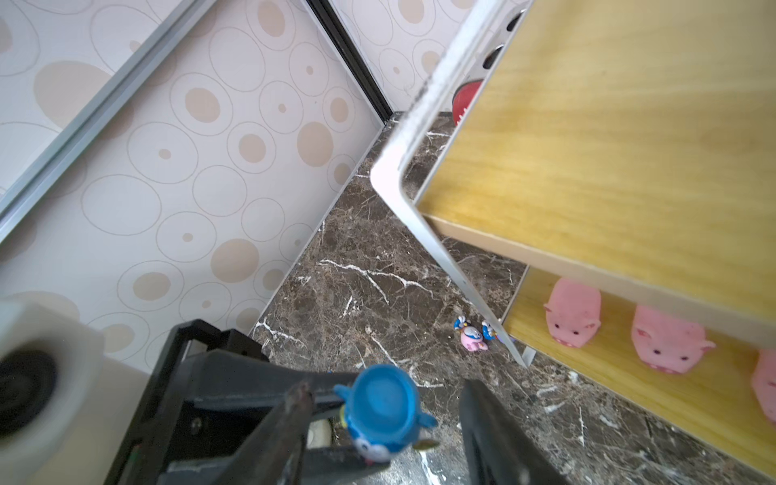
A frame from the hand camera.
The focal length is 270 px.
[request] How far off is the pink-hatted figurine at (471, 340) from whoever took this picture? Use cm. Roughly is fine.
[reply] 36 cm.
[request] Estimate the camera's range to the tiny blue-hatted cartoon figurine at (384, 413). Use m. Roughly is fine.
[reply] 0.09 m.
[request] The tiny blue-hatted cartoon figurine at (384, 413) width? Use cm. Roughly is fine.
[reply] It's about 3 cm across.
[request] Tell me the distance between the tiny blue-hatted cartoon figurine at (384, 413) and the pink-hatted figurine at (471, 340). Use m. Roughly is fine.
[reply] It's about 0.30 m.
